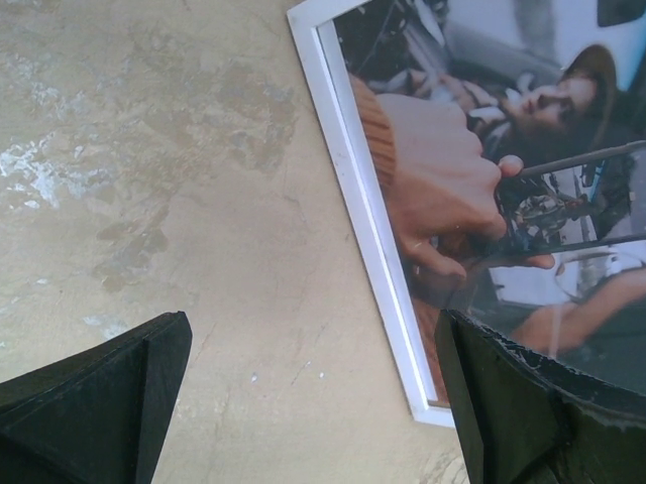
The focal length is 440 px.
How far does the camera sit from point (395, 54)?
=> approx. 34.0 cm
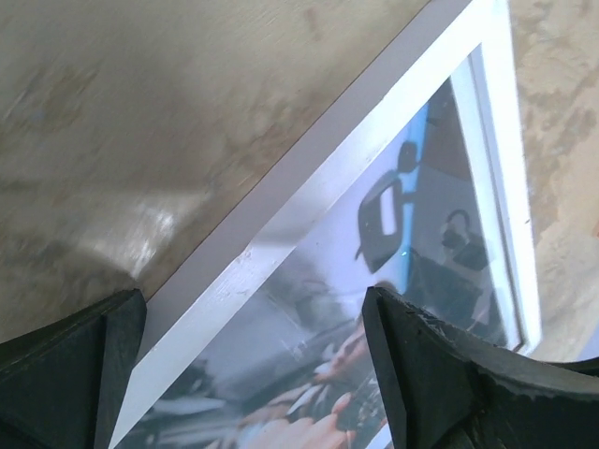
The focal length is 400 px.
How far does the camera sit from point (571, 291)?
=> approx. 54.9 cm
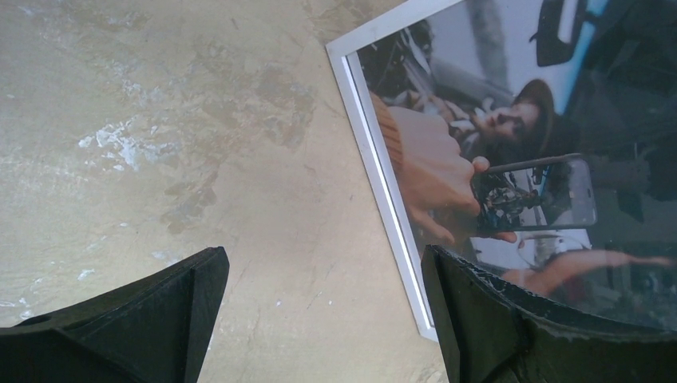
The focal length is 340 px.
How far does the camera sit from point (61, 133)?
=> approx. 28.9 cm
